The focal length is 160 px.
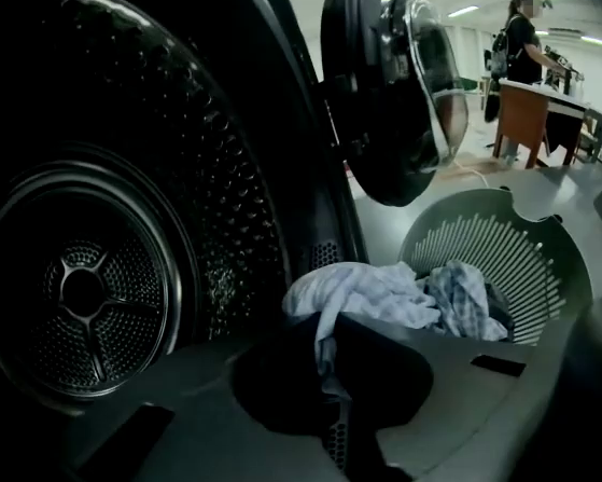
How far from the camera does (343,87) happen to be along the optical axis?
112 mm

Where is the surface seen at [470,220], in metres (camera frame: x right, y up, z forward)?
(0.346, 0.039, 0.232)

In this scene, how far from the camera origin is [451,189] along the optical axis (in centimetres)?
52.7

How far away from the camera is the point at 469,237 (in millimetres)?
258

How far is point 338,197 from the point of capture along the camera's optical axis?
182mm

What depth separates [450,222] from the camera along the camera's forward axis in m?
0.248

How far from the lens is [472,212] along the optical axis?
8.66 inches

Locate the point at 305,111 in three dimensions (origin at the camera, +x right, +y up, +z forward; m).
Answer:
(0.001, 0.113, 0.119)

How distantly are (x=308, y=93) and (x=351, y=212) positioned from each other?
15.0cm

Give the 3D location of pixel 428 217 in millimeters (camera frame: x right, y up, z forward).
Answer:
(213, 39, 225)

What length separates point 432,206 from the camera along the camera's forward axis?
0.703 ft

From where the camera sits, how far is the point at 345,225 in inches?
7.64

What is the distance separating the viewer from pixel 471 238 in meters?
0.256
